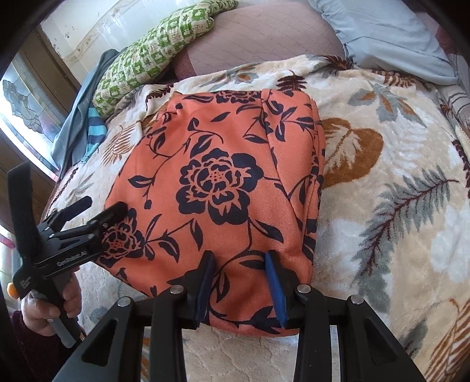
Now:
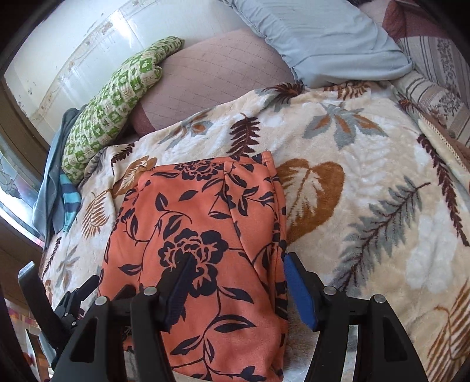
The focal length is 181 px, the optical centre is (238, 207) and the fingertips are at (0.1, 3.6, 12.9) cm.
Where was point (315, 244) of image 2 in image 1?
[350, 194]
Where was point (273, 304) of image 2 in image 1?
[301, 242]
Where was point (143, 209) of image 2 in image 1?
[173, 130]
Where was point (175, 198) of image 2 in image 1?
[208, 119]
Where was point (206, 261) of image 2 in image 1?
[237, 186]
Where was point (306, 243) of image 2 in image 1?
[342, 191]
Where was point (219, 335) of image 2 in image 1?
[244, 270]
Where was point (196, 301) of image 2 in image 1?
[219, 229]
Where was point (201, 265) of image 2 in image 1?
[231, 190]
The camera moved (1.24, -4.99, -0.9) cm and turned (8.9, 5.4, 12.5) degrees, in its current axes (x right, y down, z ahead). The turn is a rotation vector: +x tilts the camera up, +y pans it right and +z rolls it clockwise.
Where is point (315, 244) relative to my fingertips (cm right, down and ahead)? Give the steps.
In image 1: (350, 194)
Lens distortion: too large to triangulate
Depth: about 17.7 cm
Right of the camera: about 8.1 cm
Down from the camera: about 4.0 cm
From the fingertips = (right, down, depth) - fingertips = (8.1, 4.0, 17.7) - (0.1, 3.6, 12.9) = (8.0, 0.4, 4.8) cm
Between the fingers? no
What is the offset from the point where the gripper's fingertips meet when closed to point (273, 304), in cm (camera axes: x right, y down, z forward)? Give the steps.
In image 1: (301, 242)
Lens distortion: too large to triangulate
Depth: about 13.1 cm
Right of the camera: about 2.8 cm
Down from the camera: about 8.0 cm
From the fingertips = (right, down, depth) - fingertips = (2.8, 8.0, 13.1) - (0.1, 3.6, 12.9) = (2.7, 4.4, 0.2) cm
Between the fingers? no
